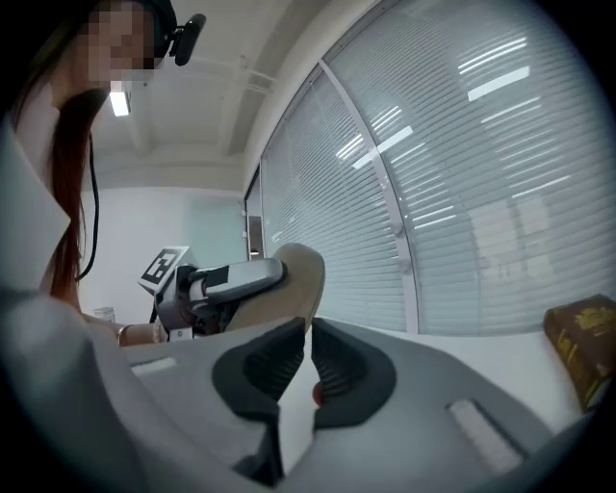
From the camera, how far is the case at x=294, y=274? Tell me briefly.
I'd say 16.0cm.

What distance separates the surface at x=249, y=310 from the camera? Tell me briefly.
Estimated at 13.3cm.

How long would a straight line from the surface at x=242, y=173 to the case at x=294, y=274 be? Tell me briefly.
They're about 293.5cm apart.

Can you tell me whether the surface at x=329, y=168 or the surface at x=242, y=173 is closer to the camera? Tell me briefly.
It looks like the surface at x=329, y=168 is nearer.

Can you tell how far the surface at x=188, y=190 is from the camera? Tell me briefly.
Estimated at 175.2cm.

How far back from the lens is the surface at x=345, y=117? Tell me briefly.
Roughly 50.7cm from the viewpoint.

How much farther than the surface at x=344, y=117 is the surface at x=251, y=244 from the camera? Tell me briefly.
Estimated 158.3cm.

Based on this photo, what's the distance between the surface at x=188, y=190 and the surface at x=249, y=310? Tell me briefly.
That's roughly 256.9cm.

